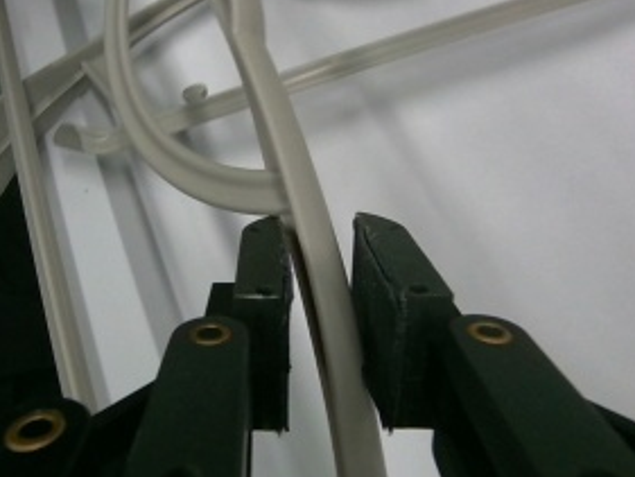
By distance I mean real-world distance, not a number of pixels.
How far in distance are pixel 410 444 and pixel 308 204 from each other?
97mm

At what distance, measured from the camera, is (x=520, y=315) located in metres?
0.173

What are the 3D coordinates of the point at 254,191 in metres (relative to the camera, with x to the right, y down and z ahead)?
(-0.013, -0.010, 0.101)

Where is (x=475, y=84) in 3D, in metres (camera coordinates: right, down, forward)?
(0.066, -0.065, 0.211)

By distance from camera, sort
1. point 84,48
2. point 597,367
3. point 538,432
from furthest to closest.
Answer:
point 84,48 → point 597,367 → point 538,432

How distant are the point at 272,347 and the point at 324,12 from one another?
0.650 feet

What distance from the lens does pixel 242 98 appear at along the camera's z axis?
20.6cm

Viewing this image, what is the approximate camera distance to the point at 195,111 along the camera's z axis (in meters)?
0.203

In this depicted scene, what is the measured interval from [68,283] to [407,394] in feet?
0.491

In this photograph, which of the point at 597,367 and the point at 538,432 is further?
the point at 597,367

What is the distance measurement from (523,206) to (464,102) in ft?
0.166

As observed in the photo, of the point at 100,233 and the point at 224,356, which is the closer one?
the point at 224,356

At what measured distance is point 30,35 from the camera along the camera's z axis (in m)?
0.231

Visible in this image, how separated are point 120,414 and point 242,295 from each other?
0.080 feet

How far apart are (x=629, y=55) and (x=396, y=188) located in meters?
0.118

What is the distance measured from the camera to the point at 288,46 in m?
0.223

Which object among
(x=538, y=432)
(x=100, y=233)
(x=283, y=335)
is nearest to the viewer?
(x=538, y=432)

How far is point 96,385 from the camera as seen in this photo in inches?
6.51

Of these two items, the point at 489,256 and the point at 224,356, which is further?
the point at 489,256

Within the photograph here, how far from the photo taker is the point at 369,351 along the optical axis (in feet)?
0.284

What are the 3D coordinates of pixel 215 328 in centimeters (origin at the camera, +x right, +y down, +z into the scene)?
(-1.5, 1.3, 6.9)

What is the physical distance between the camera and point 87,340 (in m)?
0.171

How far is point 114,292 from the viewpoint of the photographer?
17.8 cm
